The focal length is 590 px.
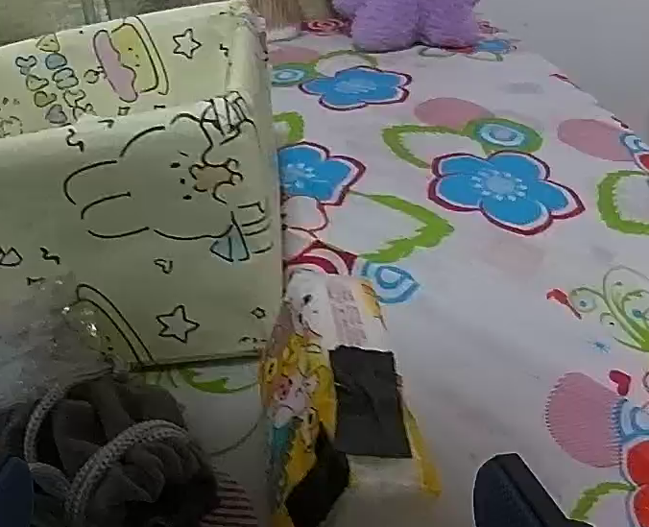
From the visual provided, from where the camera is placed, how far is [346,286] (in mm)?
164

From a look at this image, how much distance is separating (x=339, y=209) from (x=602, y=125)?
8.15 inches

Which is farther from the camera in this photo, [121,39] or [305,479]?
[121,39]

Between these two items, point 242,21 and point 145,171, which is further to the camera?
point 242,21

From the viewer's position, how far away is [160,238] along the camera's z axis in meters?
0.173

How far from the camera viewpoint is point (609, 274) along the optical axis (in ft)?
0.778

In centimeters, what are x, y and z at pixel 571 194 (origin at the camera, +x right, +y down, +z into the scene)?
(13.0, -3.7, 29.0)

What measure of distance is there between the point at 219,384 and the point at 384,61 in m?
0.357

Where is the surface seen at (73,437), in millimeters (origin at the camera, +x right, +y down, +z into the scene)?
(-67, 46, 143)

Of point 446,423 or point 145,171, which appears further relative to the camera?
point 446,423

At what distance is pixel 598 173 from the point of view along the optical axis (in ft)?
1.010

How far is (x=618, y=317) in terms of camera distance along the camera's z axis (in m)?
0.215

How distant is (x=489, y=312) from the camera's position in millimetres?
223

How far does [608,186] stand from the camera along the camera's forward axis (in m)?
0.295

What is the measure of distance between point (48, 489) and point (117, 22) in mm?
230

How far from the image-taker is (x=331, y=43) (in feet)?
1.745

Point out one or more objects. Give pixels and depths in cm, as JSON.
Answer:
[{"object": "yellow tissue pack", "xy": [345, 456], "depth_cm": 11.7}]

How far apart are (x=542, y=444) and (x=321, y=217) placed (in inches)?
6.05
